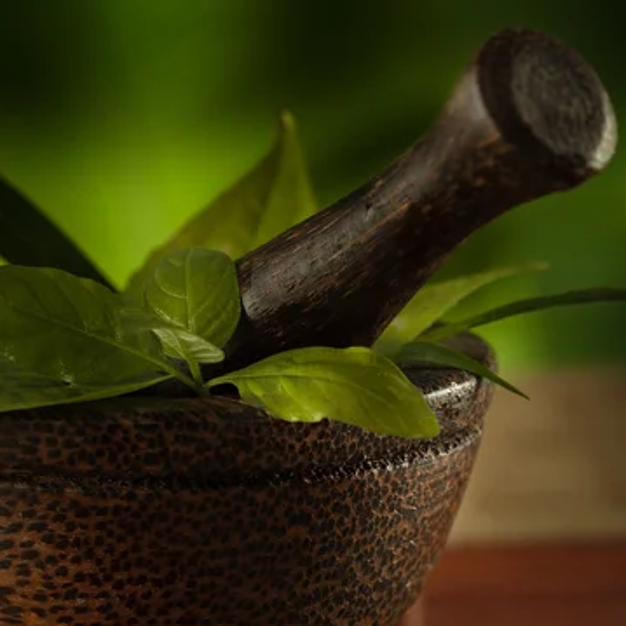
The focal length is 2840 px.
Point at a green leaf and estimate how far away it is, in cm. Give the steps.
Position in the image: (337, 391)
Edge pixels: (213, 379), (429, 407)
Size in the image = sqrt((429 - 213)^2 + (407 - 379)^2) = 218 px
Real size: about 3.8 cm
Depth = focal length * real size / size in the image = 2840 * 3.8 / 218 = 49.5 cm
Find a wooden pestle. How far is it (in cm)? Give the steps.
Position in the image: (429, 201)
Edge pixels: (210, 372), (590, 68)
Size in the image = sqrt((590 - 210)^2 + (372 - 68)^2) = 487 px
Real size: about 8.4 cm
Depth = focal length * real size / size in the image = 2840 * 8.4 / 487 = 49.0 cm
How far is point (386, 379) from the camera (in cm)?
49.4
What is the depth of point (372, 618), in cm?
53.3
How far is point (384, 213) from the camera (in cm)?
50.3
